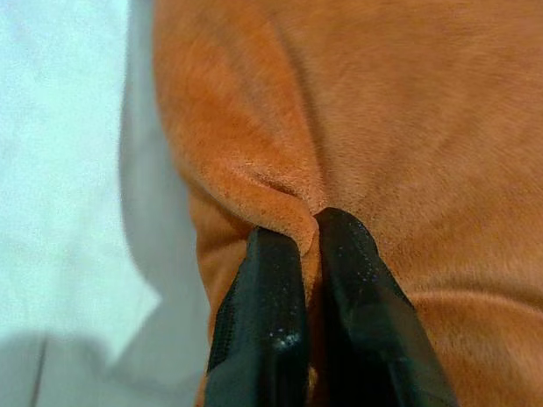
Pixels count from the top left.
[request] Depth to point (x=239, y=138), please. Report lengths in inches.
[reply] 3.7 inches.
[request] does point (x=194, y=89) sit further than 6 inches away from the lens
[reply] No.
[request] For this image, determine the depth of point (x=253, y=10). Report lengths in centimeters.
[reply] 10.7 centimeters.
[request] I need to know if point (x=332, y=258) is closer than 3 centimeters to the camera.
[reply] No.
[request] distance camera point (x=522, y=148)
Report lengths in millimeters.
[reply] 97 millimeters.
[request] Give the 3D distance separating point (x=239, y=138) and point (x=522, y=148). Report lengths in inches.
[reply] 3.1 inches.
